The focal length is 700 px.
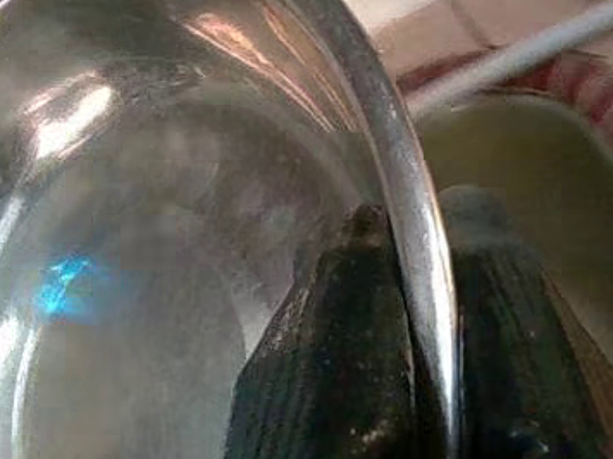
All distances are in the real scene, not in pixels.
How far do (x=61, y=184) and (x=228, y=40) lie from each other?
68 mm

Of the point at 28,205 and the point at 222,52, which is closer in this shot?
the point at 222,52

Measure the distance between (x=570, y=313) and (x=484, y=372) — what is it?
0.01m

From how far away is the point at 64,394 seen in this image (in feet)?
0.53

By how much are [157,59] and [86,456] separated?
0.09 metres

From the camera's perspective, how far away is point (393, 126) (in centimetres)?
7.5

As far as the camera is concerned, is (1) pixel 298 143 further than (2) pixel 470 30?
No

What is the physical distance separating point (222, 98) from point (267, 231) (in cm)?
3.1

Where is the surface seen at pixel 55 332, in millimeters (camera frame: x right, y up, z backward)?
(-59, -24, -168)

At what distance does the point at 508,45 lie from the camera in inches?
10.78

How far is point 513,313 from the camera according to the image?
2.56 inches

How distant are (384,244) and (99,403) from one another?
0.329 feet

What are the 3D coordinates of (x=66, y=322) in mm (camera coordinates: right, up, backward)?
(-57, -22, -167)

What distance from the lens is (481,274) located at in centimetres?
7.0

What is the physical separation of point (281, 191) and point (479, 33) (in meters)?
0.22

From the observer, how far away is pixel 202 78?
0.15 m

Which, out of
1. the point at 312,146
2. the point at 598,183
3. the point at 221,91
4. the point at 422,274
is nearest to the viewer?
the point at 422,274

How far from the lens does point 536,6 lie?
0.30 meters

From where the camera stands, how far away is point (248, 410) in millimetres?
64

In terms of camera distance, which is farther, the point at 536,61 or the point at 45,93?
the point at 536,61

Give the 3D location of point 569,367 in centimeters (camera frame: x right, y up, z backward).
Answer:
(2.3, -1.2, -6.0)

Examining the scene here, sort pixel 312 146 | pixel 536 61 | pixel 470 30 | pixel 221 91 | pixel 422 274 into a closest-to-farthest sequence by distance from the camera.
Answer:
pixel 422 274
pixel 312 146
pixel 221 91
pixel 536 61
pixel 470 30

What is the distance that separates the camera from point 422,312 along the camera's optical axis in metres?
0.07
